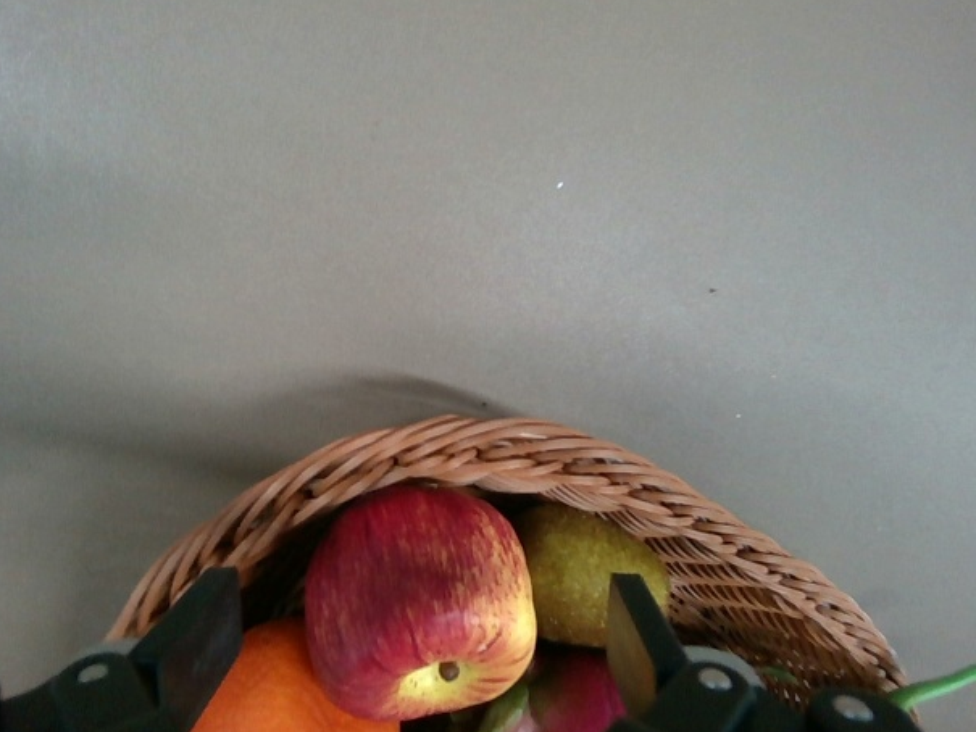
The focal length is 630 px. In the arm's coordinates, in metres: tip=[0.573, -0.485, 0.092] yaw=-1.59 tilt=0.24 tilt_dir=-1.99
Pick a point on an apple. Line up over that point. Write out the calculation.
Apple: at (420, 600)
Where the gripper would land: (423, 602)
Error right in the image ≈ -0.001 m
Error up in the image ≈ 0.000 m
Image right, in the arm's axes = (cos(yaw), sin(yaw)) = (cos(-1.59), sin(-1.59)) = (-0.019, -1.000)
Image up, in the arm's axes = (-sin(yaw), cos(yaw)) = (1.000, -0.019)
Move = error right × image right + error up × image up = -0.001 × (-0.019, -1.000) + 0.000 × (1.000, -0.019) = (0.000, 0.001) m
New position = tip + move = (0.573, -0.485) + (0.000, 0.001) = (0.573, -0.484) m
Distance to move = √(0.000² + 0.001²) = 0.001 m
Lined up already (within 0.02 m)? 0.001 < 0.02, so yes
